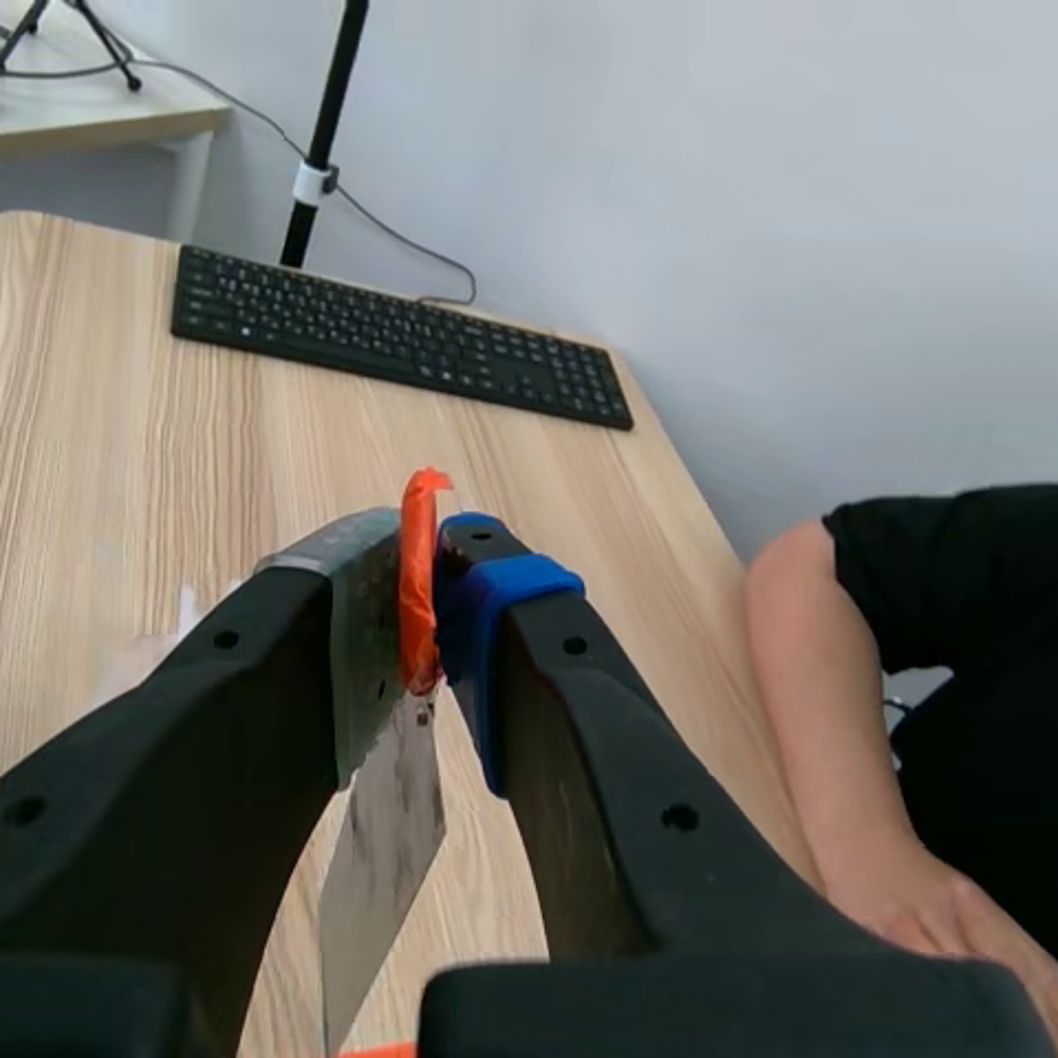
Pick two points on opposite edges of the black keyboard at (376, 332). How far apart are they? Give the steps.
Physical size ≈ 41.3 cm
Edges: (175, 289), (619, 384)
Size in the image = sqrt((619 - 175)^2 + (384 - 289)^2) = 454 px
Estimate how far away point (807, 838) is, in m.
0.54
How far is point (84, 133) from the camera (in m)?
0.84
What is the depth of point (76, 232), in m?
0.71
